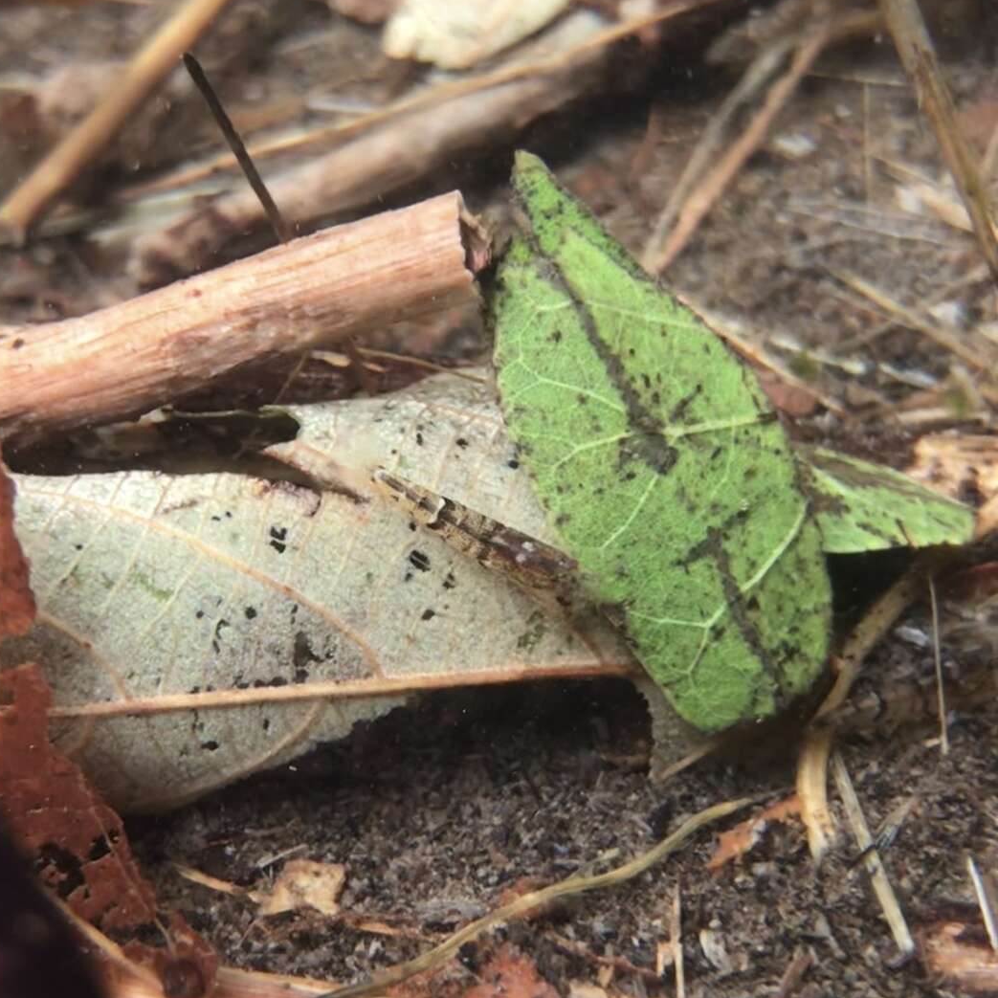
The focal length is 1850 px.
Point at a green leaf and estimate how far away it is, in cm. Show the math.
Position in the image: (659, 465)
Edge pixels: (518, 160), (781, 704)
Apparent size = √((781 − 518)² + (704 − 160)²) = 604 px
Real size ≈ 4.3 cm
Distance from the camera = focal length × real size / apparent size = 1850 × 4.3 / 604 = 13.2 cm
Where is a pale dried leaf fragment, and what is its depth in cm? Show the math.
Position in the image: (252, 616)
Edge pixels: (39, 616), (605, 622)
Apparent size = √((605 − 39)² + (622 − 616)²) = 566 px
Real size ≈ 4.0 cm
Distance from the camera = focal length × real size / apparent size = 1850 × 4.0 / 566 = 13.1 cm
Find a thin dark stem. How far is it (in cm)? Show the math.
Position in the image: (237, 147)
Edge pixels: (187, 54), (288, 242)
Apparent size = √((288 − 187)² + (242 − 54)²) = 213 px
Real size ≈ 1.9 cm
Distance from the camera = focal length × real size / apparent size = 1850 × 1.9 / 213 = 16.5 cm
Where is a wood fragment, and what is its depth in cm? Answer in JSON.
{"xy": [218, 324], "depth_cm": 13.2}
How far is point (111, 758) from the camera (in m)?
0.130
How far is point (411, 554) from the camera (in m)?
0.134
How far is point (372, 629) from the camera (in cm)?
13.3
